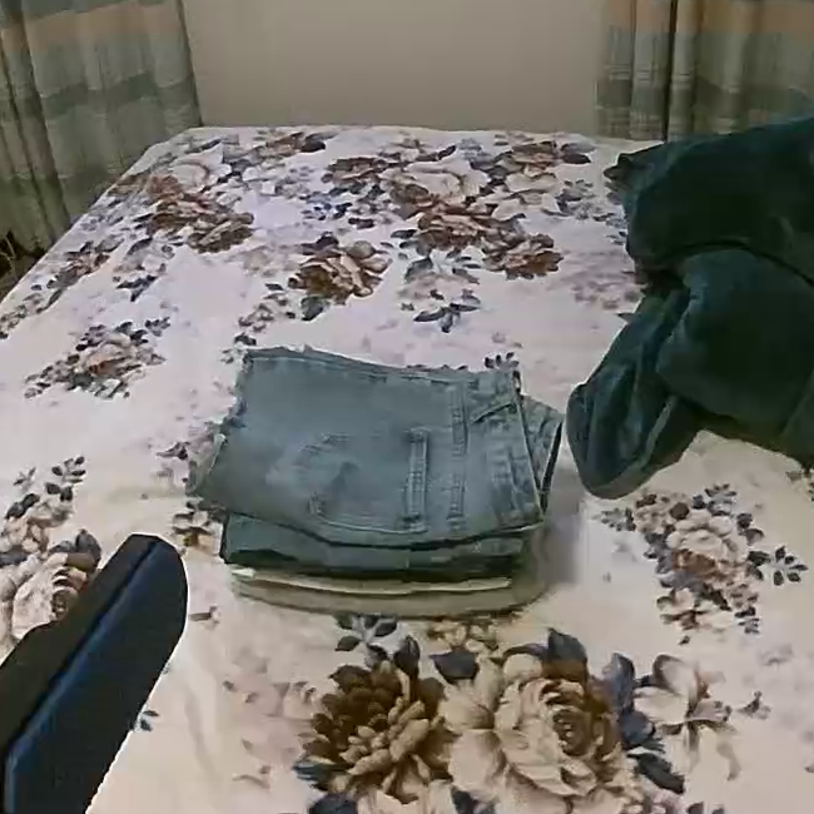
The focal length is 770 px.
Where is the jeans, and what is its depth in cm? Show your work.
Location: (345, 456)
Edge pixels: (215, 452), (548, 482)
Size in the image = √((548 − 215)² + (482 − 452)²) = 334 px
Physical size ≈ 29.8 cm
Depth = focal length × physical size / size in the image = 770 × 29.8 / 334 = 68.7 cm
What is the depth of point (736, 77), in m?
1.687
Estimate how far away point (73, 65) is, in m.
1.851
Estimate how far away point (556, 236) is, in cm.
134.4
